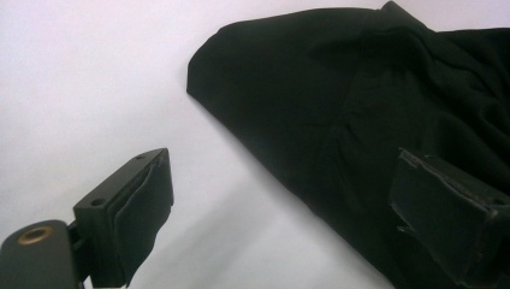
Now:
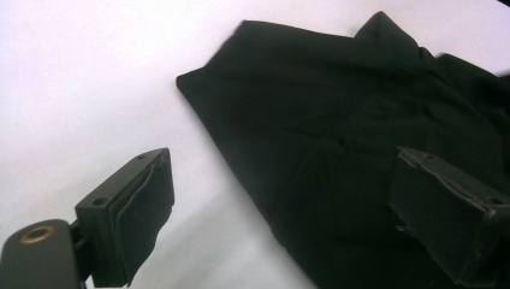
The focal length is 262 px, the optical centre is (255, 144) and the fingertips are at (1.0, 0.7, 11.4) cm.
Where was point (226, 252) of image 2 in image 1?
[257, 229]
